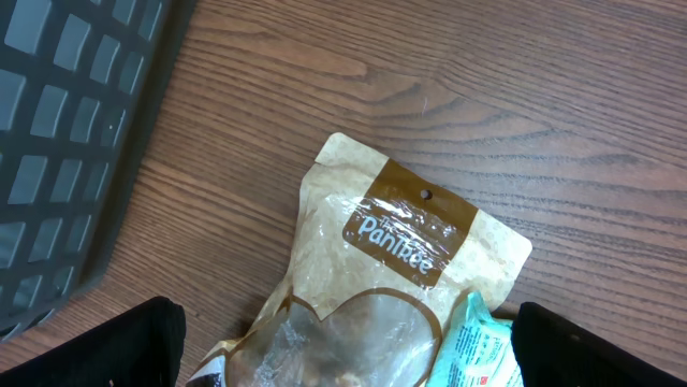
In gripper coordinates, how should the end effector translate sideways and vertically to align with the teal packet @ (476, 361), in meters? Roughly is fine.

right: 0.08 m, down: 0.11 m

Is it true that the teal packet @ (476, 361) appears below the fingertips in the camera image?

yes

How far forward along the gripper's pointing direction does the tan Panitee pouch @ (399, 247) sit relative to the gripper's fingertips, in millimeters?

114 mm

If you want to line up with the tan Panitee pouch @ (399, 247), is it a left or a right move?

right

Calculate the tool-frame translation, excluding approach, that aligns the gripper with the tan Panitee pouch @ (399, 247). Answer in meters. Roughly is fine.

right: 0.04 m, down: 0.06 m

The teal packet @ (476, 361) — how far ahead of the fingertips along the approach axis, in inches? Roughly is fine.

3 in

